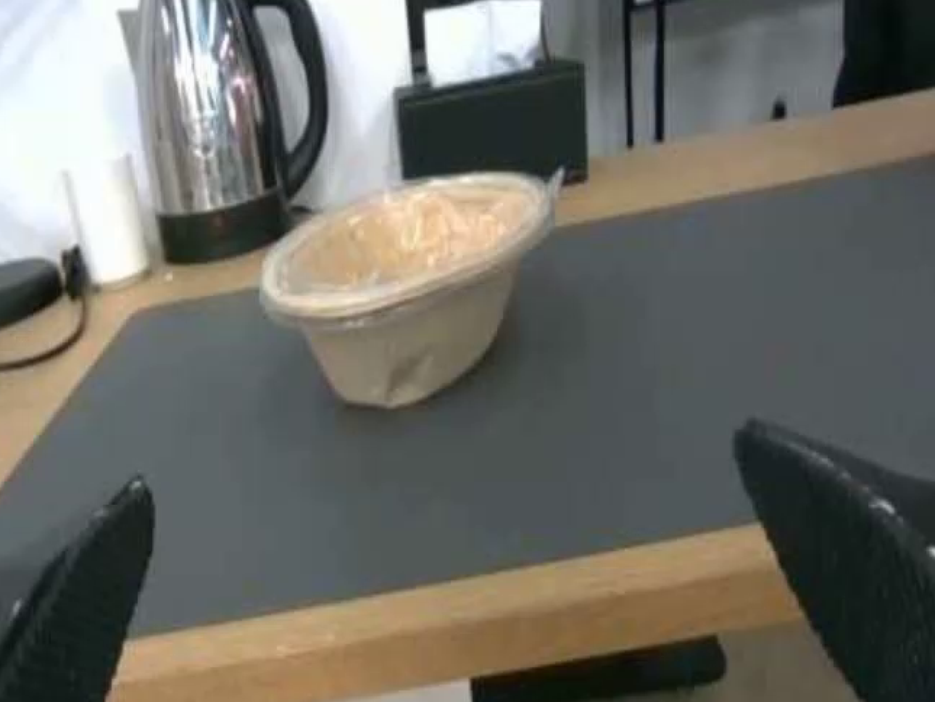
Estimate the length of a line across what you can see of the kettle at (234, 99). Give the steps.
True span ≈ 20.0 cm
Edge pixels: (139, 113), (325, 86)
Apparent span = √((325 − 139)² + (113 − 86)²) = 188 px
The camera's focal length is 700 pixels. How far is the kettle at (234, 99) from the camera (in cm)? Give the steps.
Distance = focal length × true span / apparent span = 700 × 20.0 / 188 = 74.5 cm
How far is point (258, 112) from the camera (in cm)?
74.2
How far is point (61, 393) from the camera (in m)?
0.495
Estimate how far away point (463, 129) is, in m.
0.731
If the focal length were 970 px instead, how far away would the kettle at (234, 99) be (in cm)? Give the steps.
Distance = focal length × true span / apparent span = 970 × 20.0 / 188 = 103.2 cm
